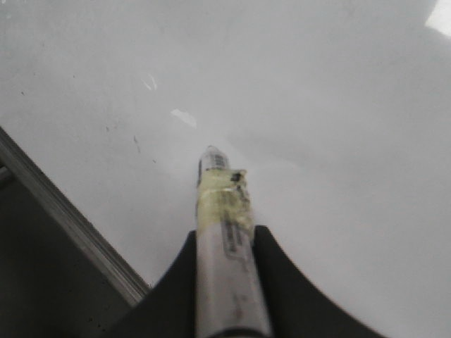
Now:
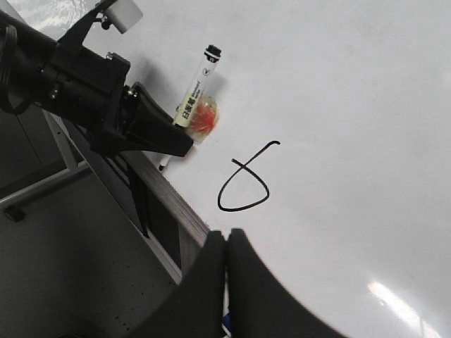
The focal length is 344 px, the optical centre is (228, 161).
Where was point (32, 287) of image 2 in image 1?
out of view
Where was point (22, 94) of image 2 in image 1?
moved
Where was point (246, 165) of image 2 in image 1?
hidden
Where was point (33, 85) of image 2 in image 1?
moved
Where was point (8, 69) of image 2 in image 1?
moved
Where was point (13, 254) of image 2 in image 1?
out of view
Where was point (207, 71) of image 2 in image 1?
moved
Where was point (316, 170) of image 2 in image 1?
[302, 198]
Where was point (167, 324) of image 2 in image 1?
on the gripper
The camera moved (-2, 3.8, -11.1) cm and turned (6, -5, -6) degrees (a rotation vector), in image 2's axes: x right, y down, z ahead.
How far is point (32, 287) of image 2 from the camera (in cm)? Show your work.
Match in image 1: out of view, so can't triangulate
Depth by eye ≈ 112.2 cm
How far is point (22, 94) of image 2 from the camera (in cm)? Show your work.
Match in image 1: it moved, so can't triangulate
Depth by eye ≈ 27.2 cm
